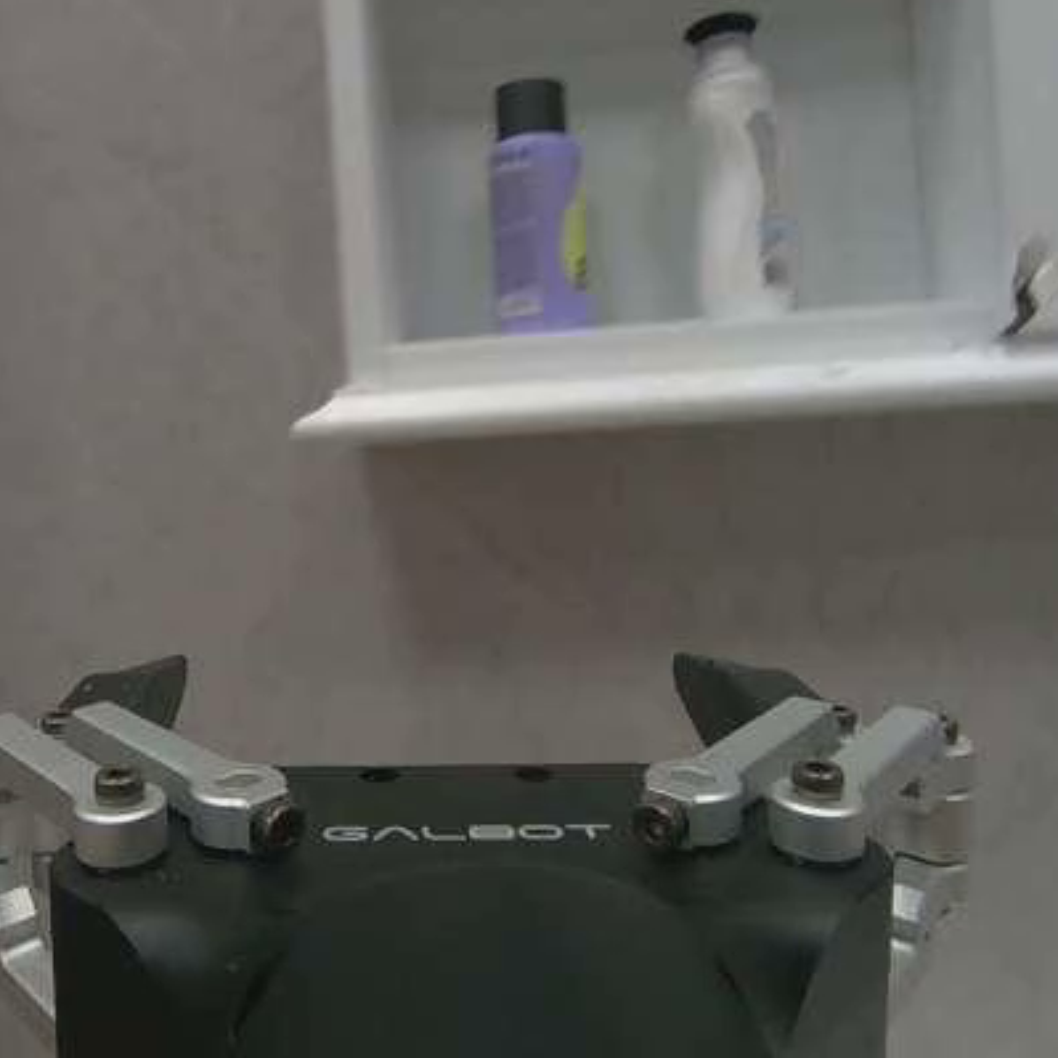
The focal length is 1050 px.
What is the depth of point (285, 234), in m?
0.517
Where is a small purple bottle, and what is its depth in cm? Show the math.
Position in the image: (536, 157)
Endpoints: (534, 80), (547, 328)
Span in pixels = √((547 − 534)² + (328 − 80)²) = 248 px
Real span ≈ 10.2 cm
Depth = focal length × real span / span in pixels = 1050 × 10.2 / 248 = 43.2 cm
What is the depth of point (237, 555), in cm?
53.7
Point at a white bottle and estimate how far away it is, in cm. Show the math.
Position in the image: (741, 229)
Endpoints: (731, 14), (746, 316)
Span in pixels = √((746 − 731)² + (316 − 14)²) = 302 px
Real span ≈ 12.5 cm
Depth = focal length × real span / span in pixels = 1050 × 12.5 / 302 = 43.5 cm
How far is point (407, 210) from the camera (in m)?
0.504
